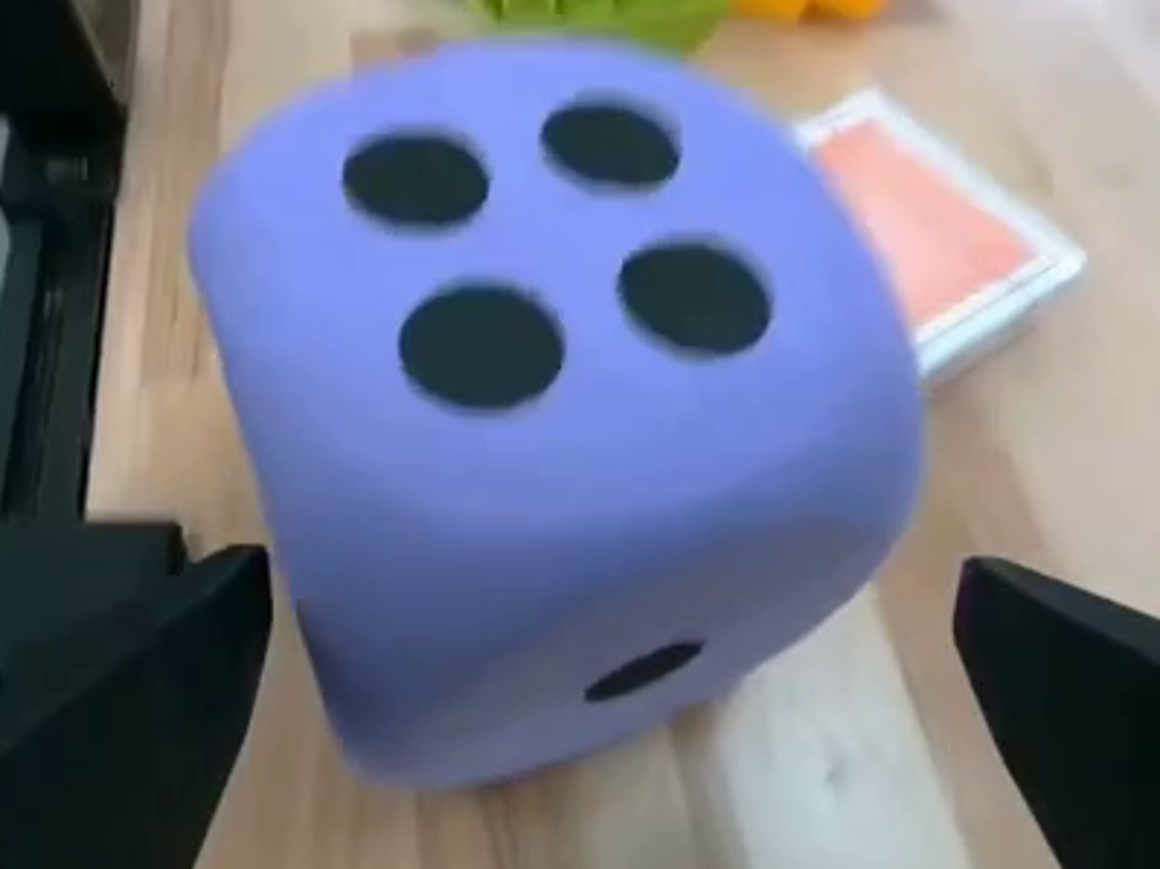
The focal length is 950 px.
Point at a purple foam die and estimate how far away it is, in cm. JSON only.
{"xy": [559, 399], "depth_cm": 8.7}
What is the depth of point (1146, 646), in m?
0.080
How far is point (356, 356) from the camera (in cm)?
8.8
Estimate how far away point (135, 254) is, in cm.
20.3
